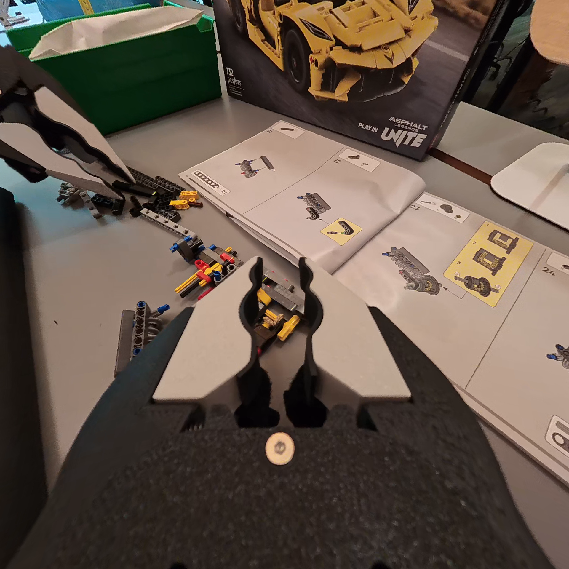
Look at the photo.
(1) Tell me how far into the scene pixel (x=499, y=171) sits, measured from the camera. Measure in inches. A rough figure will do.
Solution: 12 in.
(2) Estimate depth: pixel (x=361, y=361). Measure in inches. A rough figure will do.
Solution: 3 in.
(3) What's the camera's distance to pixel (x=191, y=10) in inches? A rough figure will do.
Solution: 14 in.
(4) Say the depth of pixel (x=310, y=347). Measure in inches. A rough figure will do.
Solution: 3 in.
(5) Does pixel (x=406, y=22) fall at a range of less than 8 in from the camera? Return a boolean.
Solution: False
